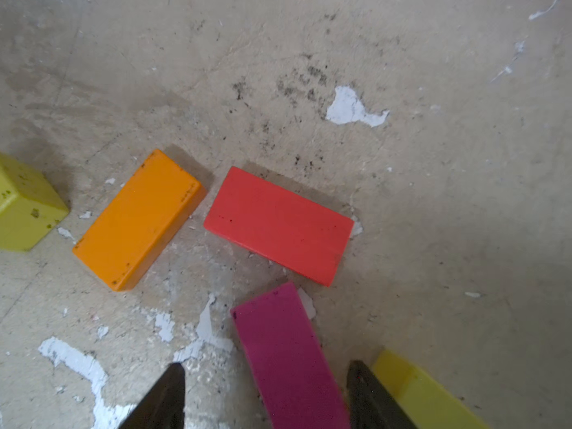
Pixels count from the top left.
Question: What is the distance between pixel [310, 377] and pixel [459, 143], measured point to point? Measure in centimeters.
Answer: 12.6

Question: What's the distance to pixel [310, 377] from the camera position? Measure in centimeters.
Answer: 10.7

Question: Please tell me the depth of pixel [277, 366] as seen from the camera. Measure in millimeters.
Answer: 107

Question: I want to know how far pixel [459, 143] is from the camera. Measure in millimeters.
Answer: 146

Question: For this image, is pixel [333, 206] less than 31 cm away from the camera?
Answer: Yes.

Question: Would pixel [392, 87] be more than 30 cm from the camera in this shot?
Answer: No.

